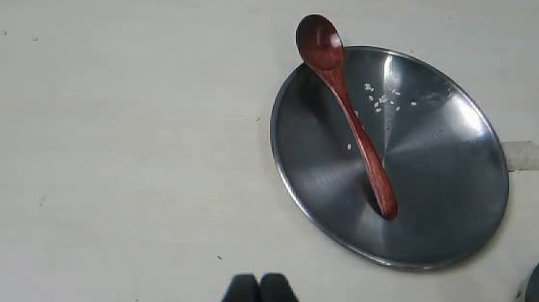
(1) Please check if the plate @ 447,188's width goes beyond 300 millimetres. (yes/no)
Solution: No
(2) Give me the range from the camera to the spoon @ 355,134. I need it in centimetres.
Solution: It's 36.8 centimetres away.
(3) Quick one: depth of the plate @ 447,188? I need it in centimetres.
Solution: It's about 38.0 centimetres away.
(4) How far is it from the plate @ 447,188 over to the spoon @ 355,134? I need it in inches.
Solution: Looks like 3.4 inches.
